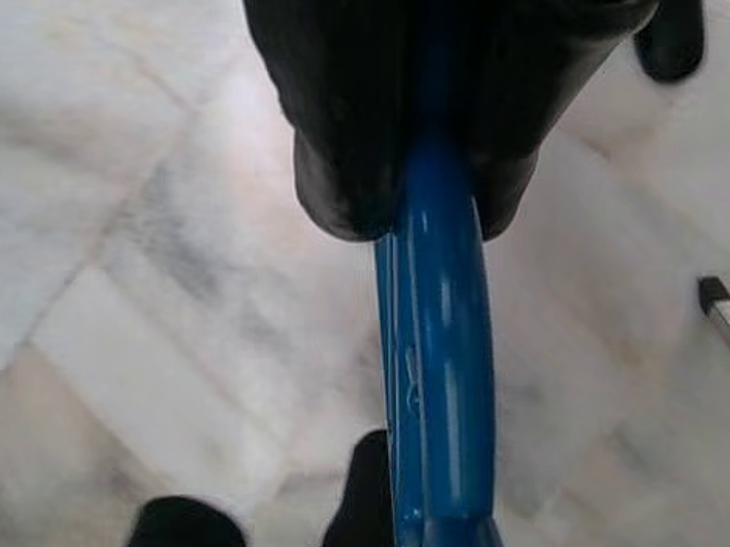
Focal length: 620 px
If I'm looking through this camera, how far away is the surface at column 216, row 48? Roughly is fine.
Answer:
604 mm
Distance of the surface at column 131, row 297 from the lens? Roughly is fine.
Answer:
636 mm
How distant is the marble floor seen at column 92, row 185 from the surface at column 246, row 283? Roughly is fine.
Answer:
177 mm
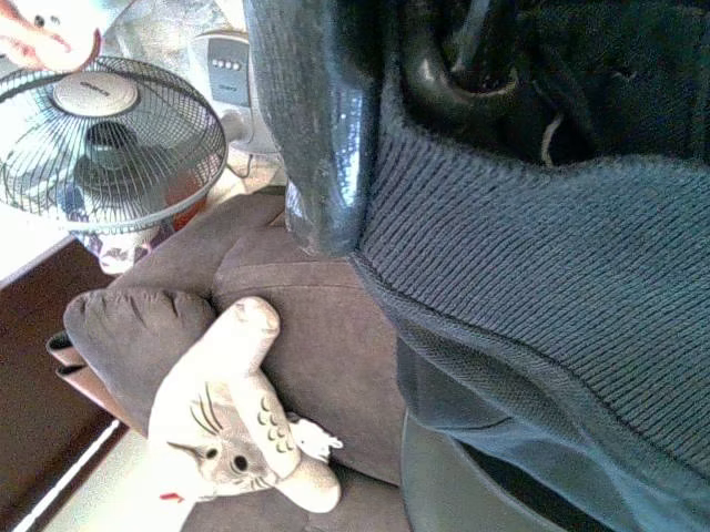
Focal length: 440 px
If I'm looking through this camera, how far away is the dark knit garment seen at column 555, row 254? Roughly is fine.
Answer:
63 mm
Distance of the fan seen at column 111, row 143 from the lens? Roughly is fine.
Answer:
638 mm
How distant is the dark knit garment seen at column 555, row 254 from the fan seen at column 111, row 143? Roughly is fine.
Answer:
716 mm
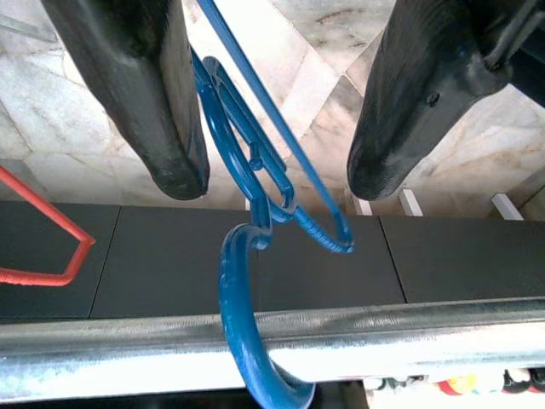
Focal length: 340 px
If I'm looking through this camera, how far away is the surface at column 72, row 138? Roughly is fine.
Answer:
977 mm
Distance of the surface at column 46, row 64 from the lens? Roughly is fine.
Answer:
819 mm
How distant is the rail seen at column 358, row 341 from the surface at column 285, row 380? Roughly is fine.
Answer:
25 mm
